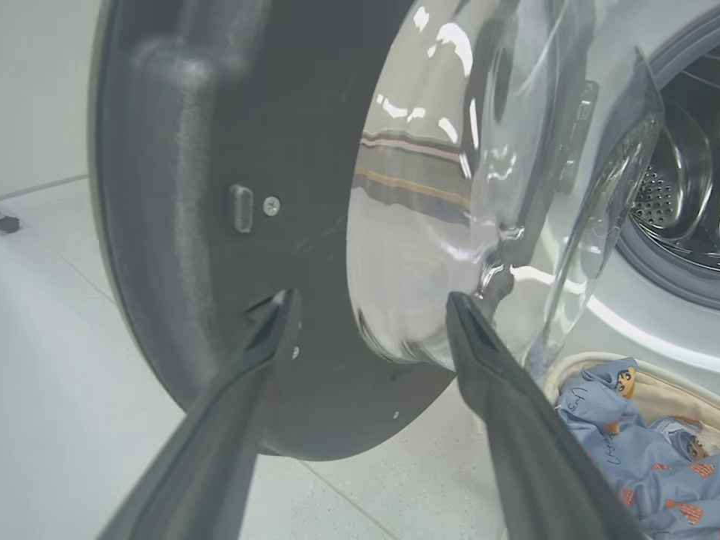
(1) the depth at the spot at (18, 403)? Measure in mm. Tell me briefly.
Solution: Measured from the camera, the spot at (18, 403) is 643 millimeters away.
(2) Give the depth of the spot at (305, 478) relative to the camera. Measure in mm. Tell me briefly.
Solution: From the lens, the spot at (305, 478) is about 557 millimeters away.
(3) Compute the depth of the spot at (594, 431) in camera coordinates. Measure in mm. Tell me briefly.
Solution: The spot at (594, 431) lies at roughly 439 millimeters from the camera.
